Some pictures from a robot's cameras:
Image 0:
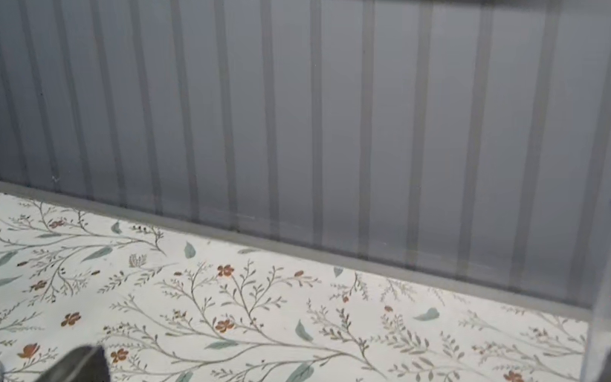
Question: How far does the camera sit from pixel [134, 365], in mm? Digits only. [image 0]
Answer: 477

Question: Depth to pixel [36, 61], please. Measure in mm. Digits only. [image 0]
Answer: 671

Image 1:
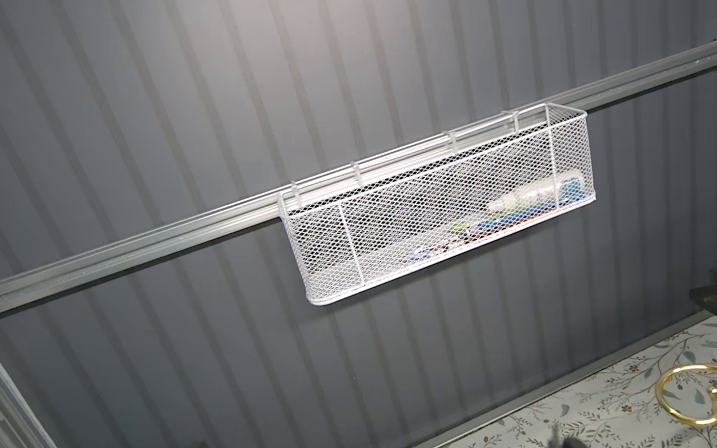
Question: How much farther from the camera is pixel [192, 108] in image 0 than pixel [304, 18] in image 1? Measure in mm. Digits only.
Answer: 106

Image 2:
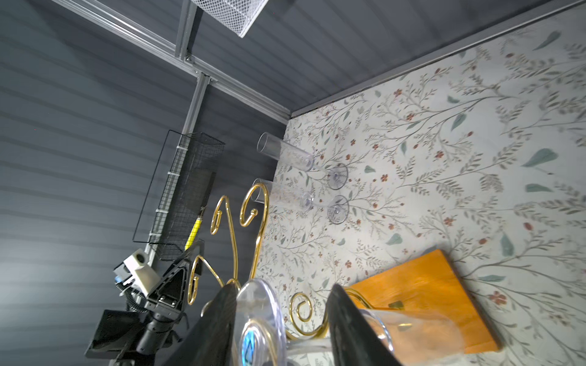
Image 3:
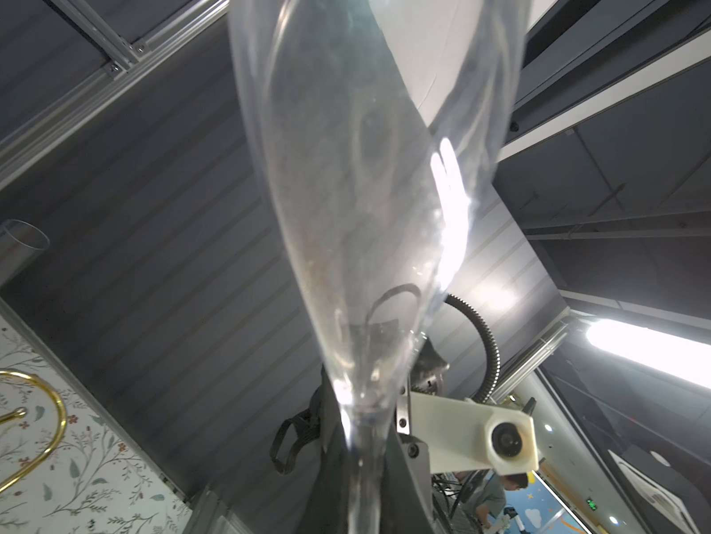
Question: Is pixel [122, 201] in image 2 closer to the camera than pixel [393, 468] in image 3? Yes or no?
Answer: No.

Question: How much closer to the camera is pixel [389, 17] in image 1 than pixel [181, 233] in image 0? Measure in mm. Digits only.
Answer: 113

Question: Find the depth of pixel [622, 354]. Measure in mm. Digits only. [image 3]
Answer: 577

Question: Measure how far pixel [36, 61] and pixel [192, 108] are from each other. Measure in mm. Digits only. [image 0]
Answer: 235

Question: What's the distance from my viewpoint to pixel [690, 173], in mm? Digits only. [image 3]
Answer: 1962

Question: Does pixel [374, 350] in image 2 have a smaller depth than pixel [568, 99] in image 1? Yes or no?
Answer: Yes.

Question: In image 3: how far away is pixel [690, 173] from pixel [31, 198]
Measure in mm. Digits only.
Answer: 3252

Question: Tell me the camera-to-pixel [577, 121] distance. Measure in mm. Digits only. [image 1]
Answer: 468

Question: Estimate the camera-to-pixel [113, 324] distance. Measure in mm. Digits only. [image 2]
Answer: 367

